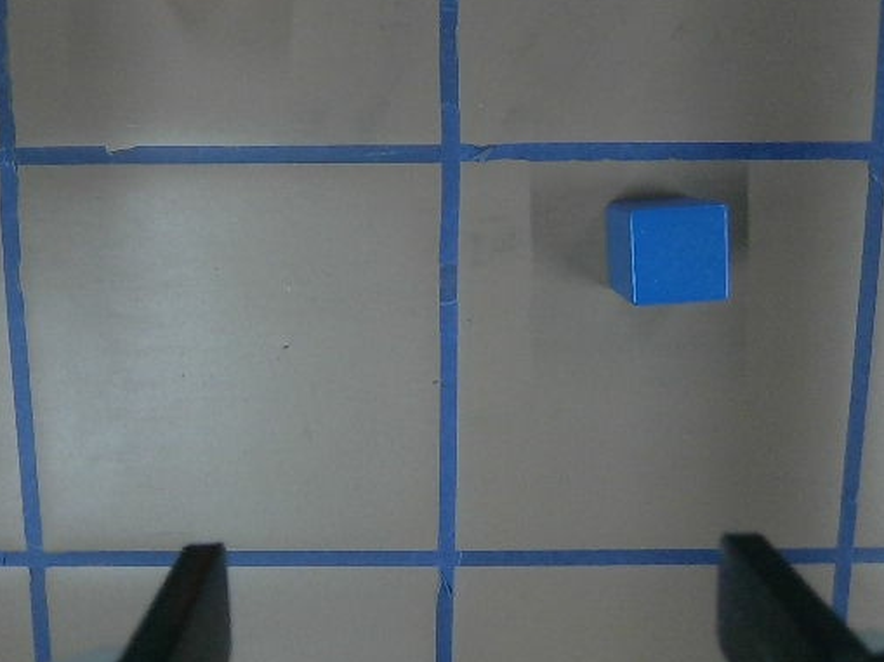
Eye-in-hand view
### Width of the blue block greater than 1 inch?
yes

